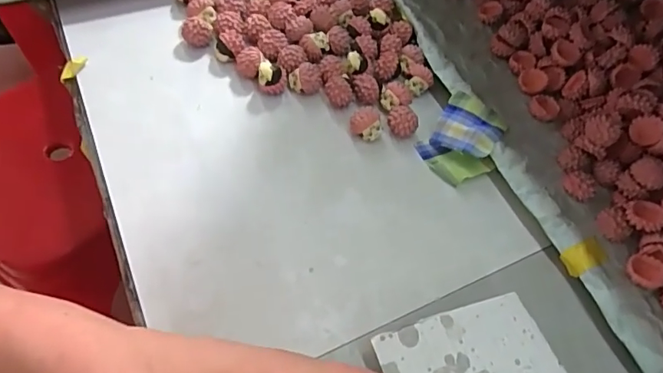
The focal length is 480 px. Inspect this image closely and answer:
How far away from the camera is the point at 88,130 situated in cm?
30.9

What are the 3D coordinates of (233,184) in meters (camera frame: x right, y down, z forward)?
(-0.058, -0.001, 0.293)

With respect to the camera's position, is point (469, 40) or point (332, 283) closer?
point (332, 283)

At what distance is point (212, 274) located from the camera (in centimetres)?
26.0

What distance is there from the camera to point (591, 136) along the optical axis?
0.301m

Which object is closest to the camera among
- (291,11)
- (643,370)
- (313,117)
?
(643,370)

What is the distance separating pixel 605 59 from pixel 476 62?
8.8 cm

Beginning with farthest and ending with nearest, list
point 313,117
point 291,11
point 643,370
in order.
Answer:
point 291,11, point 313,117, point 643,370

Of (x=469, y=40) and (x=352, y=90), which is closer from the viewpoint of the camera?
(x=352, y=90)

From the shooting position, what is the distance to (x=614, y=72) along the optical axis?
0.326 meters

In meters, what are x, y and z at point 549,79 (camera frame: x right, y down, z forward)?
(0.159, -0.078, 0.347)

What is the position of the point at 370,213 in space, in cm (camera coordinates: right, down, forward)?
(2.3, 1.6, 29.1)

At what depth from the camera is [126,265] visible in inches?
10.36

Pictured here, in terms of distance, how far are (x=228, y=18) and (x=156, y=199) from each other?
14.7cm

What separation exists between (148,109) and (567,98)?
288mm

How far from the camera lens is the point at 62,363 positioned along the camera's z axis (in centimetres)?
18.6

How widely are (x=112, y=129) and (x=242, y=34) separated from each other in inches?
4.35

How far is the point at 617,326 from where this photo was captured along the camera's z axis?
0.841 ft

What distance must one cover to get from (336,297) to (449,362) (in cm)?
6.5

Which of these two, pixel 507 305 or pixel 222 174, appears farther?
pixel 222 174

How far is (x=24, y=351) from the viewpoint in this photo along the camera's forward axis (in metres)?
0.193

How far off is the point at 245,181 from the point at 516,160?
0.171m

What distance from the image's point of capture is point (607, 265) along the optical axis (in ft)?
0.889
